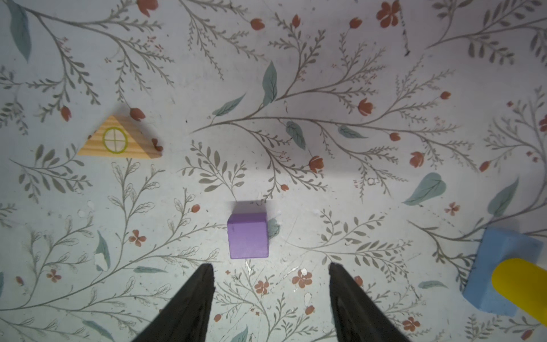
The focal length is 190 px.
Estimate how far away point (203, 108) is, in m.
0.15
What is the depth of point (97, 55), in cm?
14.3
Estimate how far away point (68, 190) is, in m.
0.16
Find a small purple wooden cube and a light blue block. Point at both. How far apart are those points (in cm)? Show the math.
Small purple wooden cube: pixel (248, 235), depth ≈ 14.6 cm
Light blue block: pixel (483, 272), depth ≈ 15.2 cm
Offset across the image ≈ 18.9 cm
Depth offset = 15.2 − 14.6 = 0.6 cm
Distance = √(offset across the image² + depth offset²) = √(18.9² + 0.6²) = 18.9 cm
